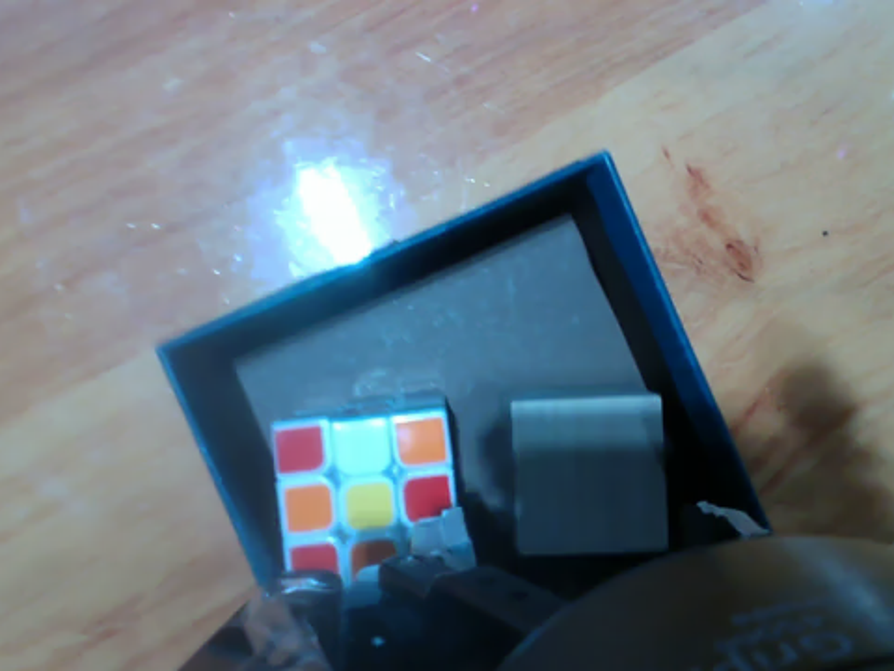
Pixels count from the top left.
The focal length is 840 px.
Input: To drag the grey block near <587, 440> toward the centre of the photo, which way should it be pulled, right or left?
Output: Left
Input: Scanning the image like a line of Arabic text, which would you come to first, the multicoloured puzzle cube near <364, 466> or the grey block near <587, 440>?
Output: The grey block
